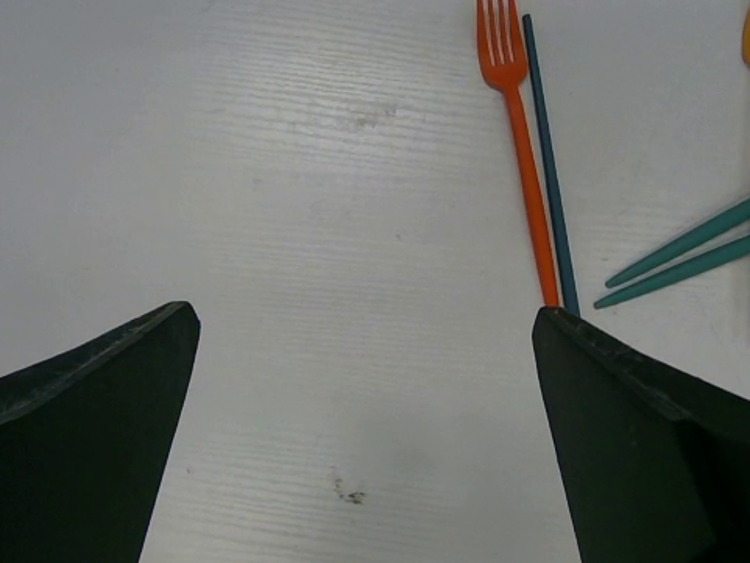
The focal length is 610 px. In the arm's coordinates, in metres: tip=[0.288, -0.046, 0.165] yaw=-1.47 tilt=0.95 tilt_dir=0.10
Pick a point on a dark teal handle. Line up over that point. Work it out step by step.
Dark teal handle: at (549, 161)
Going straight down, the gripper lands at: (377, 303)
Gap right in the image ≈ 0.084 m
Gap up in the image ≈ 0.069 m
Image right, in the arm's axes = (cos(yaw), sin(yaw)) = (cos(-1.47), sin(-1.47)) = (0.101, -0.995)
Image up, in the arm's axes = (-sin(yaw), cos(yaw)) = (0.995, 0.101)
Move = gap right × image right + gap up × image up = 0.084 × (0.101, -0.995) + 0.069 × (0.995, 0.101) = (0.077, -0.077) m
Goal = tip + move = (0.288, -0.046) + (0.077, -0.077) = (0.365, -0.123) m
Distance to move = √(0.077² + (-0.077)²) = 0.109 m
Lined up before moving (within 0.02 m)? 0.109 ≥ 0.02, so no
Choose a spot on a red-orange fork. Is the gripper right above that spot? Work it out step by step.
Red-orange fork: at (520, 145)
Going straight down, the gripper lands at: (377, 303)
Gap right in the image ≈ 0.069 m
Gap up in the image ≈ 0.076 m
Image right, in the arm's axes = (cos(yaw), sin(yaw)) = (cos(-1.47), sin(-1.47)) = (0.101, -0.995)
Image up, in the arm's axes = (-sin(yaw), cos(yaw)) = (0.995, 0.101)
Move = gap right × image right + gap up × image up = 0.069 × (0.101, -0.995) + 0.076 × (0.995, 0.101) = (0.083, -0.061) m
Goal = tip + move = (0.288, -0.046) + (0.083, -0.061) = (0.371, -0.107) m
Distance to move = √(0.083² + (-0.061)²) = 0.103 m
Lined up (within 0.02 m)? 0.103 ≥ 0.02, so no
